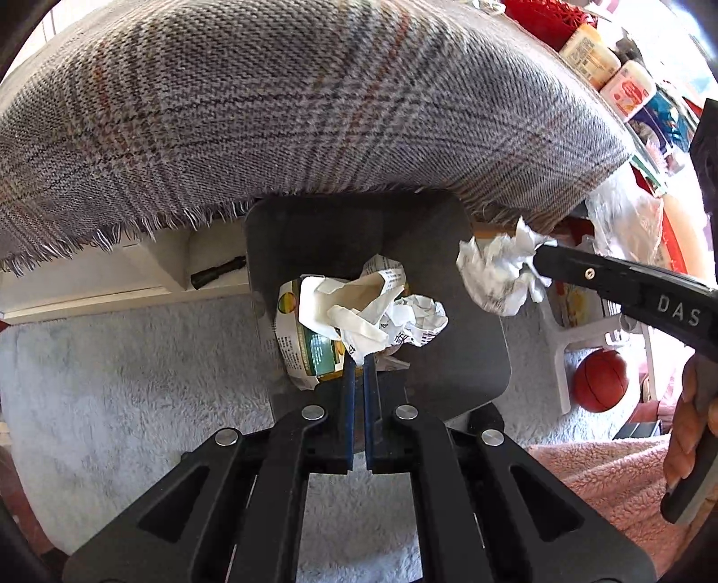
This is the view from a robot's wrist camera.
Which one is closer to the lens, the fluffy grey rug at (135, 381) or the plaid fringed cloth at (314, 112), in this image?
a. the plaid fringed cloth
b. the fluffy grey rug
a
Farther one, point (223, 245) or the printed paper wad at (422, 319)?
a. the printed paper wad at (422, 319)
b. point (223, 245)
b
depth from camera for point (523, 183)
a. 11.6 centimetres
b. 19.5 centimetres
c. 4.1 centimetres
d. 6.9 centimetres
b
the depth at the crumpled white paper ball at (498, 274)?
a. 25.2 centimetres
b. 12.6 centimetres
b
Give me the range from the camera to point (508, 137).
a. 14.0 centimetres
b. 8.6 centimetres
a
